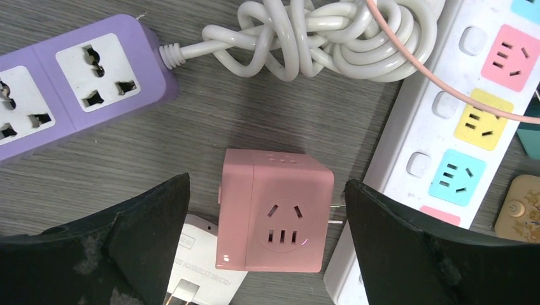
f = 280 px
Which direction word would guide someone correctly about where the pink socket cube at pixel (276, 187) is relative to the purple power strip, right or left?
right
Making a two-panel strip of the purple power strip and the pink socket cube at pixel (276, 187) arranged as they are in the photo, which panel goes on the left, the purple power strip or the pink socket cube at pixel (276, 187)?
the purple power strip
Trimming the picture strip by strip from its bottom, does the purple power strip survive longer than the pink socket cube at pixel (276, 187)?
yes
